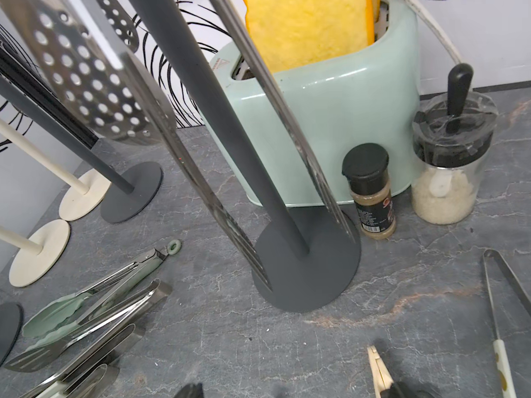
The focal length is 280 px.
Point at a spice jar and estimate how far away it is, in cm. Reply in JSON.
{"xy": [364, 166], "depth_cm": 24.4}
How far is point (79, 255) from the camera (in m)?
0.506
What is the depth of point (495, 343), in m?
0.230
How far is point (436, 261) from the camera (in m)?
0.290
